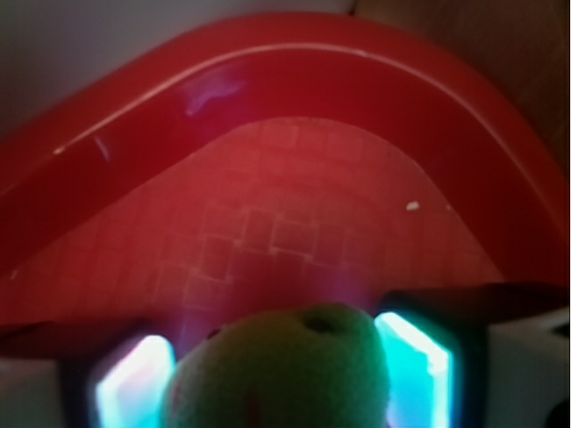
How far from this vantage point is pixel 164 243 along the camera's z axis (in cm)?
7.1
